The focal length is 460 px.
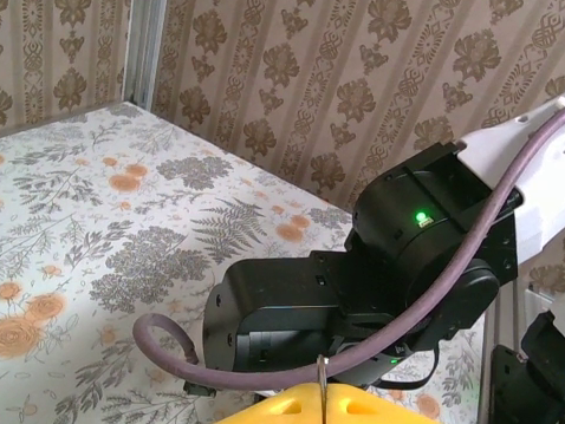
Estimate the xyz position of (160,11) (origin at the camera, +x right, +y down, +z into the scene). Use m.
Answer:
(-0.213, -0.351, 0.840)

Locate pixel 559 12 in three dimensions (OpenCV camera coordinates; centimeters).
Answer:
(36.9, -26.6, 59.9)

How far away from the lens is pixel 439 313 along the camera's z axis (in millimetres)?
223

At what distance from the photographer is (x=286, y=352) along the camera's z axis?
0.230 m

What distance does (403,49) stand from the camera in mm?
698

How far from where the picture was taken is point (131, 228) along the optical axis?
0.579 meters

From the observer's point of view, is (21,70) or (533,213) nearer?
(533,213)

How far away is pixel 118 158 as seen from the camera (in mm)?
702

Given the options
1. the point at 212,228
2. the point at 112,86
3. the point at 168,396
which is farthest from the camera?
the point at 112,86

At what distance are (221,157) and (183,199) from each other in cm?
15.8

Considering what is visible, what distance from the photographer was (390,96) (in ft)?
2.400

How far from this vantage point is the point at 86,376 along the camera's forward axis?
1.318ft

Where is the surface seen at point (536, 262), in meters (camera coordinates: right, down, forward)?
(0.423, 0.084, 0.735)

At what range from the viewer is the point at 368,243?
25.9 centimetres

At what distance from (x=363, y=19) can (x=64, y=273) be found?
1.787 ft

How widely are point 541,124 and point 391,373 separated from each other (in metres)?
0.354

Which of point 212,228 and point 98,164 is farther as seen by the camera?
point 98,164

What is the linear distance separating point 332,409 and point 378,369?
197 mm

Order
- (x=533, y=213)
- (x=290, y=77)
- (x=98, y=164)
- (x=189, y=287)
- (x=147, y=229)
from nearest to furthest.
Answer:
(x=533, y=213) < (x=189, y=287) < (x=147, y=229) < (x=98, y=164) < (x=290, y=77)

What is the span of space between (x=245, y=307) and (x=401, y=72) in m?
0.596

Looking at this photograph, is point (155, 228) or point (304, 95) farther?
point (304, 95)

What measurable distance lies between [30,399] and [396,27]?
65.0 centimetres

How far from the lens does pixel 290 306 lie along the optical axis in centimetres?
21.9
